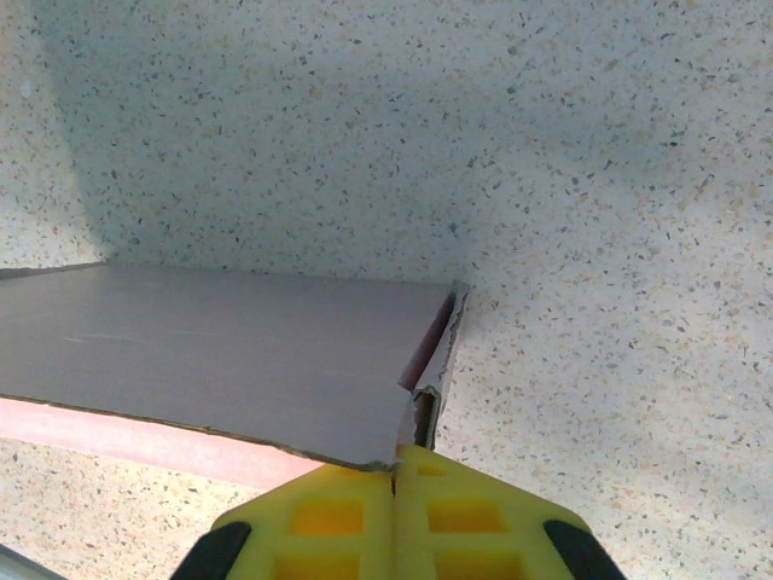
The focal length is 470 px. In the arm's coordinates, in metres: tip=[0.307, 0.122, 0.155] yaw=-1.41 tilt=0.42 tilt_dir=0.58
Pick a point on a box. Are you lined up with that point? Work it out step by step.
Box: at (239, 377)
Spot straight below the gripper: (445, 341)
Gap right in the image ~ -0.041 m
Gap up in the image ~ 0.014 m (as if seen from straight overhead; perspective puts the point's pixel below the landing spot)
Image right, in the arm's axes = (cos(yaw), sin(yaw)) = (cos(-1.41), sin(-1.41)) = (0.160, -0.987)
Image up, in the arm's axes = (-sin(yaw), cos(yaw)) = (0.987, 0.160)
Move = gap right * image right + gap up * image up = -0.041 * (0.160, -0.987) + 0.014 * (0.987, 0.160) = (0.007, 0.043) m
Target = tip + move = (0.307, 0.122) + (0.007, 0.043) = (0.314, 0.165) m
Length of the move = sqrt(0.007**2 + 0.043**2) = 0.044 m
Lined up (within 0.02 m)? 0.044 >= 0.02, so no
